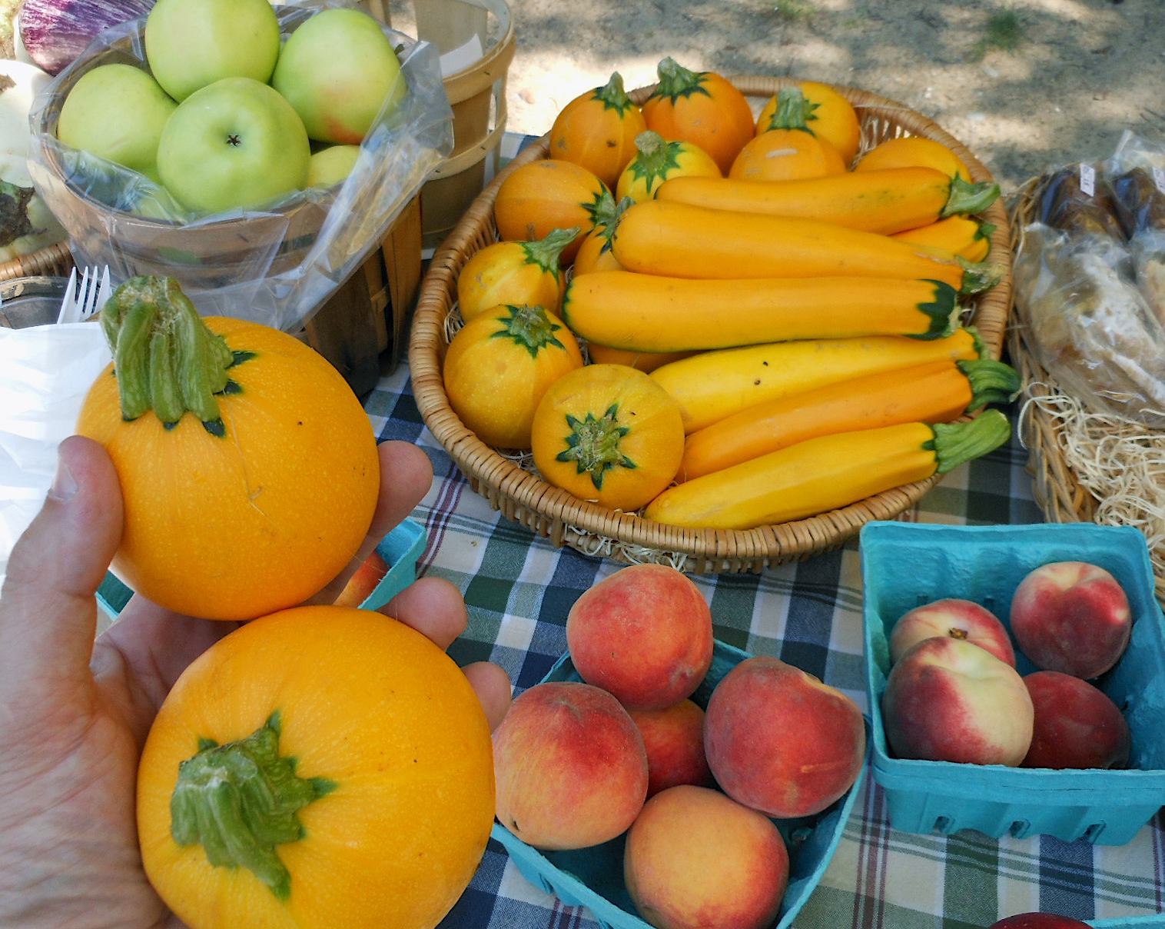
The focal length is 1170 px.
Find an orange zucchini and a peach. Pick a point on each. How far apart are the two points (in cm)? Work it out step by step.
Orange zucchini: pixel (751, 309), depth ≈ 65.8 cm
Peach: pixel (568, 766), depth ≈ 48.1 cm
Offset in the image plane ≈ 23.4 cm
Depth offset = 65.8 − 48.1 = 17.7 cm
Straight-line distance = √(offset in the image plane² + depth offset²) = √(23.4² + 17.7²) = 29.3 cm
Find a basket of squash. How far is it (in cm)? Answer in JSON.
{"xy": [721, 320], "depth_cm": 66.1}
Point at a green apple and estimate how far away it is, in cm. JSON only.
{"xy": [233, 147], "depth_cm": 60.4}
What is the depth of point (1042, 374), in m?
0.700
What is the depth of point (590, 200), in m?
0.746
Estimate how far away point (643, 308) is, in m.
0.659
